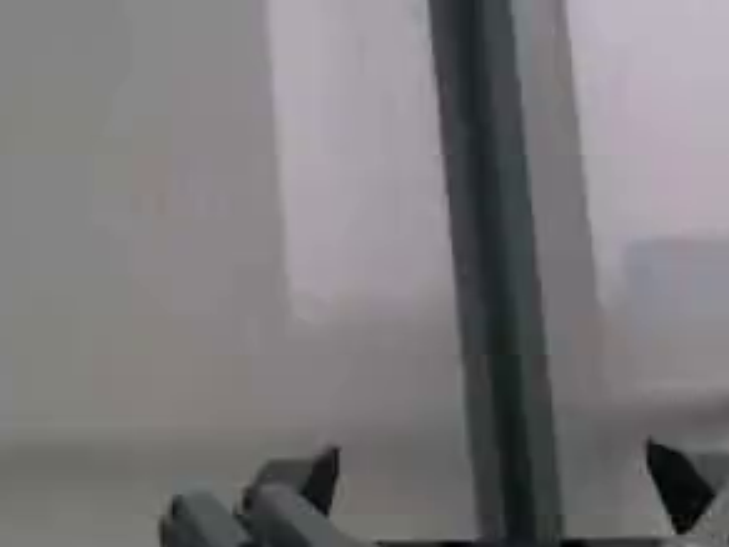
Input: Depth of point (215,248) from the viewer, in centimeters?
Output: 111.3 cm
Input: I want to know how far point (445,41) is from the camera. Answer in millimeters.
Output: 954 mm
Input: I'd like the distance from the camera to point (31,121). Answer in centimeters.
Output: 127.2 cm
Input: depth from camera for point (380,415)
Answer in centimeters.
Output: 99.3 cm
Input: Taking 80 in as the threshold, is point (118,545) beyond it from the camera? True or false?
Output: False
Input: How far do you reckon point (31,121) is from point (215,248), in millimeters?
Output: 390 mm
